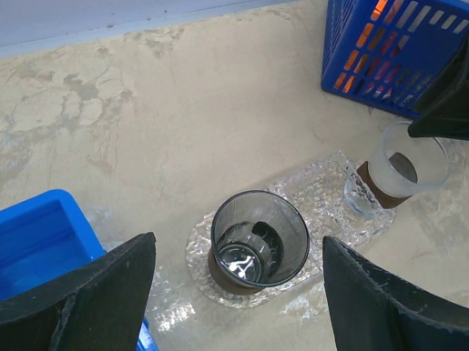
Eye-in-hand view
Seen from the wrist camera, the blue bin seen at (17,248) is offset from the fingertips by 207 mm left.
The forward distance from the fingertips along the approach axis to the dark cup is 113 mm.
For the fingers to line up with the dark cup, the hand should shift 13 mm right.
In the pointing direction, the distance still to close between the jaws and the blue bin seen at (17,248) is 89 mm.
